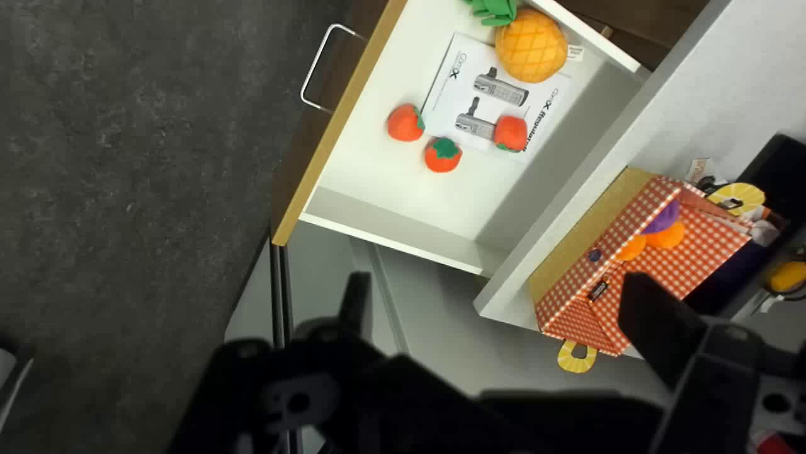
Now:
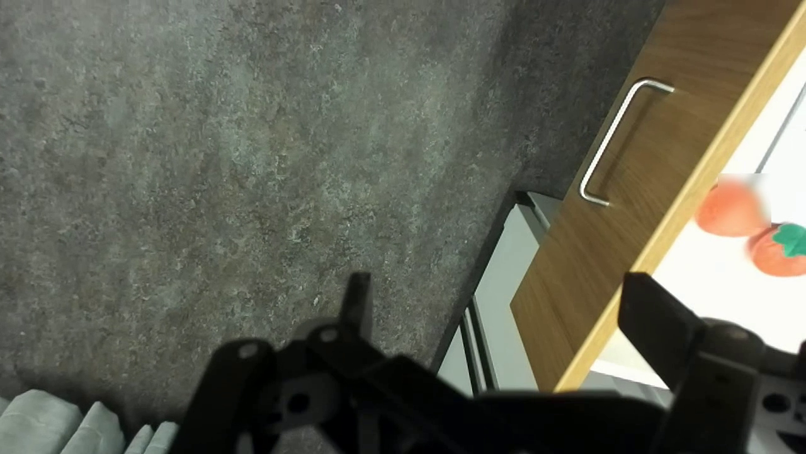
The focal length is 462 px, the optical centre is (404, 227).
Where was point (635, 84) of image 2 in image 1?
[330, 26]
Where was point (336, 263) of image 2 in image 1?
[151, 171]
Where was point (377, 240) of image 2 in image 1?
[194, 152]
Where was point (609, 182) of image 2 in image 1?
[324, 95]
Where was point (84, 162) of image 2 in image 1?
out of view
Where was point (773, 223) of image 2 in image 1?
[434, 136]
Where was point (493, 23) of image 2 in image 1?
out of view
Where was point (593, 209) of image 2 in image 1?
[313, 110]
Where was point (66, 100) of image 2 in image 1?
out of view
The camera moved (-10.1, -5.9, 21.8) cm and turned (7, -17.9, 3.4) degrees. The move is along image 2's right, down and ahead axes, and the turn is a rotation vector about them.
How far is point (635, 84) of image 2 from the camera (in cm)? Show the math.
In image 1: (330, 26)
Lens distortion: small
Corrected for the turn = (330, 26) rotated by (-7, 17.9, -3.4) degrees = (466, 91)
Parallax in x = 466 - 635 = -169 px
Pixels from centre = 466 - 404 = 62 px
Depth = (focal length · move right - pixels from centre · move ahead) / parallax = (462 · (-10.1) - 62 · 21.8) / (-169) = (-4666.2 - 1351.6) / (-169) = -6017.8 / (-169) = 35.6 cm
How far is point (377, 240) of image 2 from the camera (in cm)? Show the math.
In image 1: (194, 152)
Lens distortion: small
Corrected for the turn = (194, 152) rotated by (-7, 17.9, -3.4) degrees = (350, 221)
Parallax in x = 350 - 377 = -27 px
Pixels from centre = 350 - 404 = -54 px
Depth = (focal length · move right - pixels from centre · move ahead) / parallax = (462 · (-10.1) - (-54) · 21.8) / (-27) = (-4666.2 - (-1177.2)) / (-27) = -3489 / (-27) = 129.2 cm
